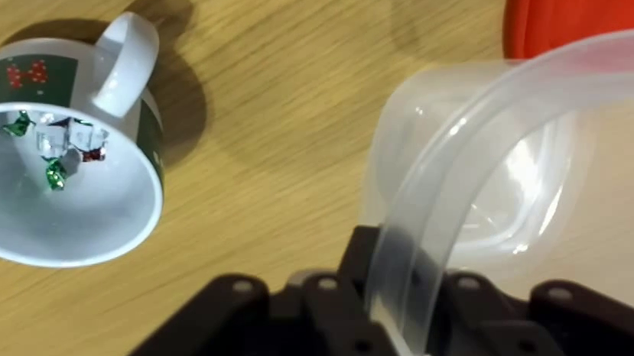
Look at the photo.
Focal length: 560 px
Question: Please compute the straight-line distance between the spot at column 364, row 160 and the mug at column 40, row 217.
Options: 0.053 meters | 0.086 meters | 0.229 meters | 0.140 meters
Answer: 0.229 meters

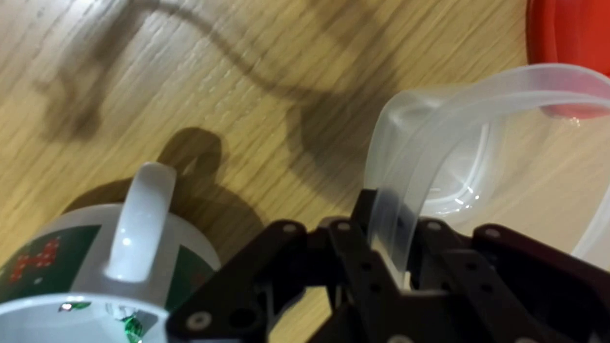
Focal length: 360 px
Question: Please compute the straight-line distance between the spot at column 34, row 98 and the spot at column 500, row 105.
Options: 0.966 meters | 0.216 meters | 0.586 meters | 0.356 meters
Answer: 0.216 meters

